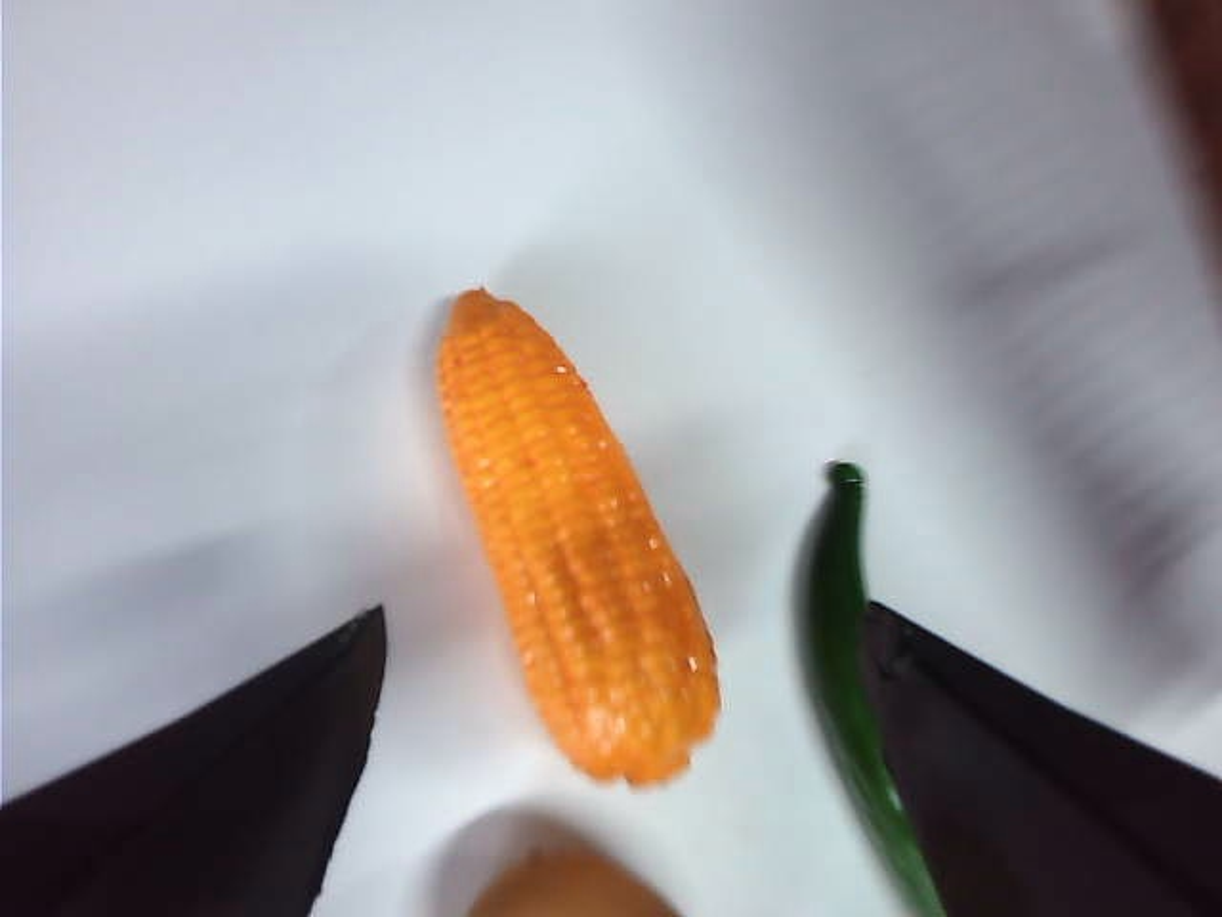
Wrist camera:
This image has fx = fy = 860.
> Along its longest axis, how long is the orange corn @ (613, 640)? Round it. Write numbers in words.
Thirteen centimetres
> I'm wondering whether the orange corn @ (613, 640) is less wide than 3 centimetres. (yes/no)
No
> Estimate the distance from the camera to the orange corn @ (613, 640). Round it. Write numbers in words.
Twenty centimetres
